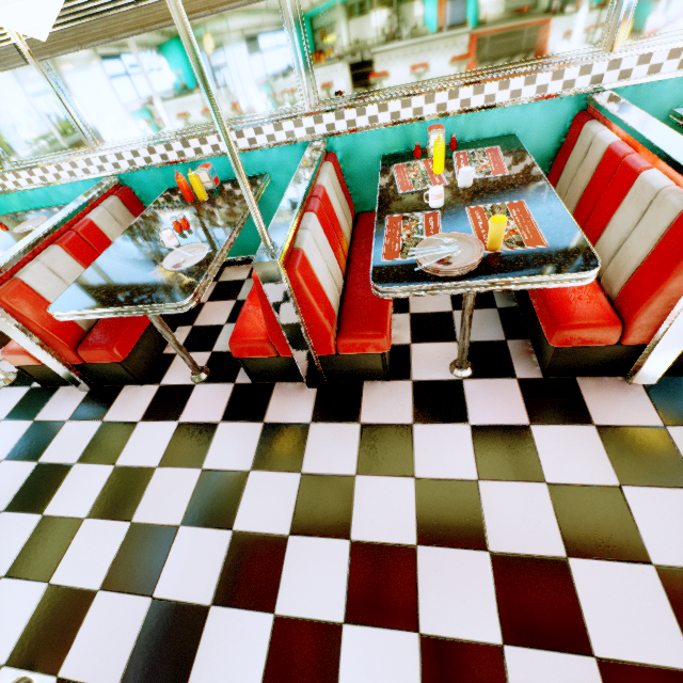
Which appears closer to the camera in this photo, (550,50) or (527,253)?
(527,253)

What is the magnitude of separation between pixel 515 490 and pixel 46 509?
285 centimetres

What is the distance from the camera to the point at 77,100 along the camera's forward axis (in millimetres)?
2771

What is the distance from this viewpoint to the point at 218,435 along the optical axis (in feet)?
7.66

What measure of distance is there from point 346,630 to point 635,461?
1652 millimetres

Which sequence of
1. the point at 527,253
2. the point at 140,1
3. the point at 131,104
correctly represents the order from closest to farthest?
the point at 527,253
the point at 140,1
the point at 131,104

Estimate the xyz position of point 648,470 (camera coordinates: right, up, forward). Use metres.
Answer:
(1.55, -0.65, 1.72)

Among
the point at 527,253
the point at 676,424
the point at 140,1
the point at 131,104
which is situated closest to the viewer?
the point at 527,253

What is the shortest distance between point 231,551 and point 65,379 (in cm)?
205

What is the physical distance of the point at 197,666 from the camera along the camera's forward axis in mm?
1531

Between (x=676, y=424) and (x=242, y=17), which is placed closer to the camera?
(x=676, y=424)

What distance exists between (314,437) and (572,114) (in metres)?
2.90

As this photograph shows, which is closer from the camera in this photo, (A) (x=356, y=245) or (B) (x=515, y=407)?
(B) (x=515, y=407)

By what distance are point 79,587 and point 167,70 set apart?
3.43 m

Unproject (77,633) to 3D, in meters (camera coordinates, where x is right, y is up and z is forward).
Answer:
(-1.32, -1.46, 1.71)

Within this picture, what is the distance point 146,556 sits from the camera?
6.20 ft

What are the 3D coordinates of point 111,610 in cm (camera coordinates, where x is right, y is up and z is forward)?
(-117, -138, 174)

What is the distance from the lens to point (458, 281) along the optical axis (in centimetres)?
157

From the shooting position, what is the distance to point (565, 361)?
204 centimetres

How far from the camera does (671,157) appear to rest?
1627mm

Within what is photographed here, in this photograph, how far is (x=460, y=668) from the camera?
1.38 metres

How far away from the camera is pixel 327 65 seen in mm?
2424

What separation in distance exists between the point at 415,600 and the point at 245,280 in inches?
119
